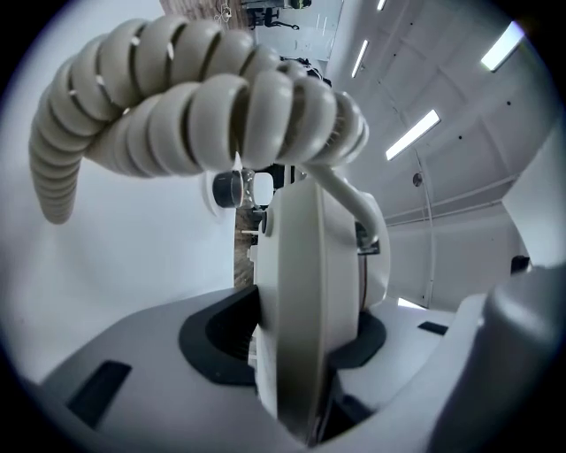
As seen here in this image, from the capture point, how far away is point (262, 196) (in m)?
0.242

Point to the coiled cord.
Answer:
[204, 106]

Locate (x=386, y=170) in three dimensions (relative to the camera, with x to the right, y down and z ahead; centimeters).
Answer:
(270.9, -140.7, 286.2)

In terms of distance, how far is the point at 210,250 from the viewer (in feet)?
0.740

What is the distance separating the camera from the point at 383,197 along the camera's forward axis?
9.975 ft

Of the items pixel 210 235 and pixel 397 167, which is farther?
pixel 397 167

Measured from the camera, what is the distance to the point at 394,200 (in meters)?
2.639

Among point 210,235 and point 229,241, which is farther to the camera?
point 229,241

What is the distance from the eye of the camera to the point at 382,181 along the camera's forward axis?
302.8 cm

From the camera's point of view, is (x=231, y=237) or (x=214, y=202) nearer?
(x=214, y=202)

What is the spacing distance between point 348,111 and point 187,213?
0.687ft

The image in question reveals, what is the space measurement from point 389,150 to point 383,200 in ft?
4.989

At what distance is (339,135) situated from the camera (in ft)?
0.240

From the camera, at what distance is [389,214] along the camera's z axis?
2.822 meters

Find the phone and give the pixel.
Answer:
(309, 264)

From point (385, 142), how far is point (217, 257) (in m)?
4.453

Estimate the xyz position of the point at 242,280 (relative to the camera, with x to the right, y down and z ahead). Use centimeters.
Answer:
(-92.6, 130.7, 290.5)

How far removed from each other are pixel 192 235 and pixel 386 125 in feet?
15.267

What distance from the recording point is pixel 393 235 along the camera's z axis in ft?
8.452
